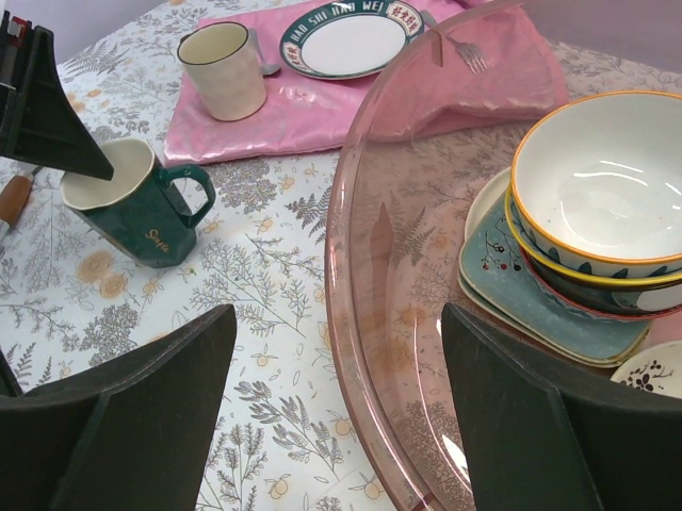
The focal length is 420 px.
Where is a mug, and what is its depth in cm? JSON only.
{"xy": [139, 210], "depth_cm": 34.6}
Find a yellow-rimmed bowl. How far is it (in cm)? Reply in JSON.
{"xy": [598, 172], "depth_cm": 23.7}
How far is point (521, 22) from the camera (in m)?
0.320
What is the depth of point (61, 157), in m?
0.339
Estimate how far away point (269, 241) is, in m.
0.425
